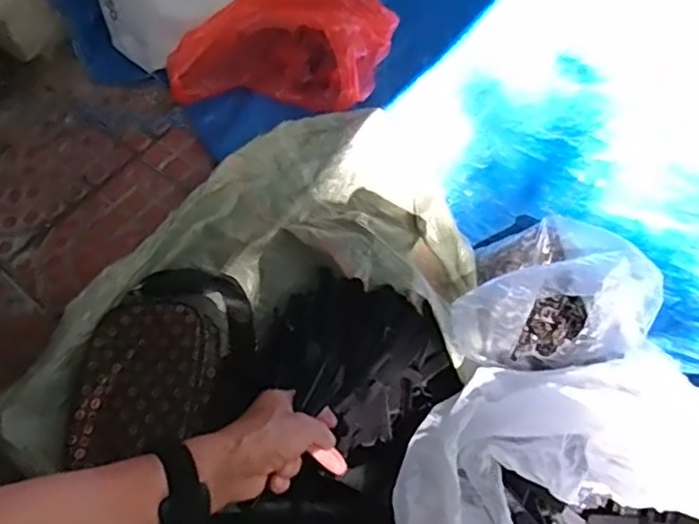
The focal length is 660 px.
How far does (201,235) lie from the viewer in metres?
0.86

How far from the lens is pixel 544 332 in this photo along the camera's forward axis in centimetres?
78.5

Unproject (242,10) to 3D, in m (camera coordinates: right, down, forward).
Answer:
(-0.153, -0.362, 0.921)

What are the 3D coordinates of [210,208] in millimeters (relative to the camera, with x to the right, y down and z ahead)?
(-187, -72, 870)

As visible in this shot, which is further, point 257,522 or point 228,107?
point 228,107

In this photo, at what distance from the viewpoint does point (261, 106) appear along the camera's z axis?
0.97m

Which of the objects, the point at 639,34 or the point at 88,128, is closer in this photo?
the point at 88,128

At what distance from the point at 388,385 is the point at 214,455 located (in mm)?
277

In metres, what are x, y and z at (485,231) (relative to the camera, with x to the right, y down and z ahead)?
(0.184, -0.042, 0.906)

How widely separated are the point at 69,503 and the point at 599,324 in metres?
0.52

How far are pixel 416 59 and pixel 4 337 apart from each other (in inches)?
28.30

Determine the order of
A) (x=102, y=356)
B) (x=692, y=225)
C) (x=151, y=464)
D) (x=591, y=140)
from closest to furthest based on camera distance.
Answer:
(x=151, y=464) → (x=102, y=356) → (x=692, y=225) → (x=591, y=140)

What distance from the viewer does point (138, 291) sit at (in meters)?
0.78

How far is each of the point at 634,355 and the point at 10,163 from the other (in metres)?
0.85

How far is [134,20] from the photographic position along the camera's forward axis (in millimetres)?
951

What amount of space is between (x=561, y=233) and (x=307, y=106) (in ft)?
1.40

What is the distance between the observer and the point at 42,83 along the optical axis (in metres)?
1.00

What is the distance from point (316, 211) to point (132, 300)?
27.5 centimetres

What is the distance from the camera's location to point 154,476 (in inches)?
16.14

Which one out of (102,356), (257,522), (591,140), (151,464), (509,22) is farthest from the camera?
(509,22)

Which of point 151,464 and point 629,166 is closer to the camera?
point 151,464

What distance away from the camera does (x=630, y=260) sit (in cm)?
69.2

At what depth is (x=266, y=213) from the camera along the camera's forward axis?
0.89 meters
